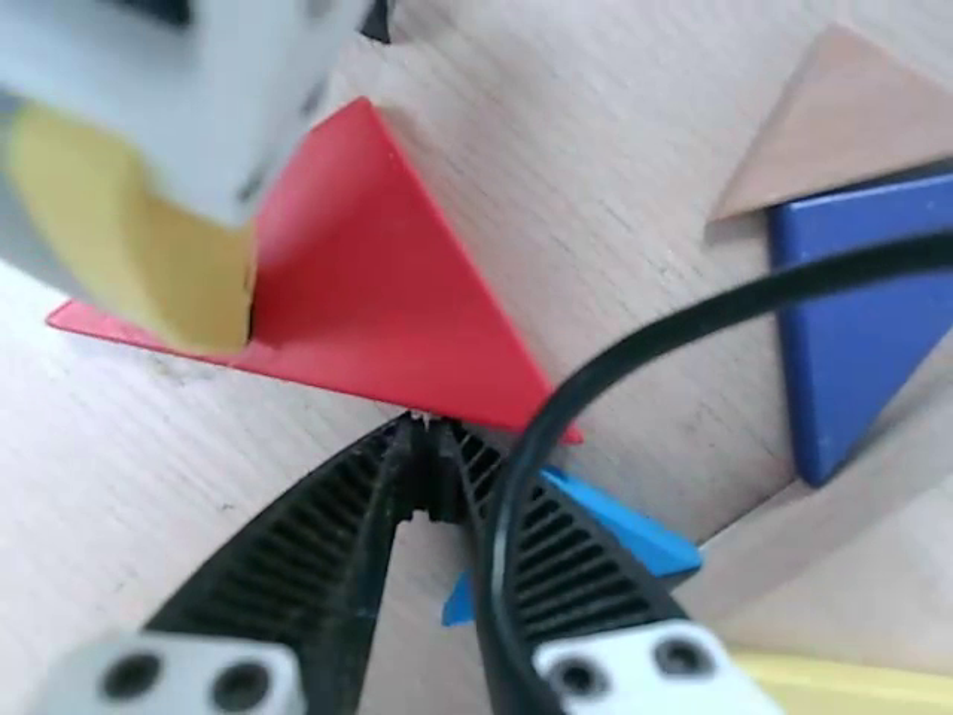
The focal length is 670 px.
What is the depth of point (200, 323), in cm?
8.2
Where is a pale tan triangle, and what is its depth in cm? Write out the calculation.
Pixel: (833, 125)
Edge pixels: (802, 61), (839, 185)
Size in pixels = sqrt((839 - 802)^2 + (185 - 61)^2) = 129 px
Real size: about 2.2 cm
Distance from the camera = focal length * real size / size in pixels = 670 * 2.2 / 129 = 11.4 cm
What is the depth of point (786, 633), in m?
0.127
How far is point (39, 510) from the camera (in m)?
0.133
